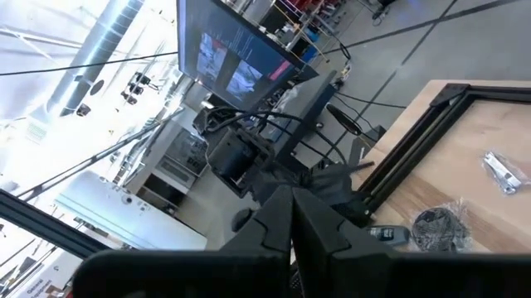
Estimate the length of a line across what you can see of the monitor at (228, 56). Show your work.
Physical size ≈ 41.3 cm
Opposite edges: (178, 18), (274, 91)
Size in pixels = sqrt((274 - 178)^2 + (91 - 18)^2) = 121 px
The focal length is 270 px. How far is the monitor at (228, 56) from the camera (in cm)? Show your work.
Distance = focal length * physical size / size in pixels = 270 * 41.3 / 121 = 92.2 cm
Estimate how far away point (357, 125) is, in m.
1.499
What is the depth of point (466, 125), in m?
0.512
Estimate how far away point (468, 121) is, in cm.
51.5
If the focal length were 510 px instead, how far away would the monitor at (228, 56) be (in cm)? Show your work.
Distance = focal length * physical size / size in pixels = 510 * 41.3 / 121 = 174.1 cm
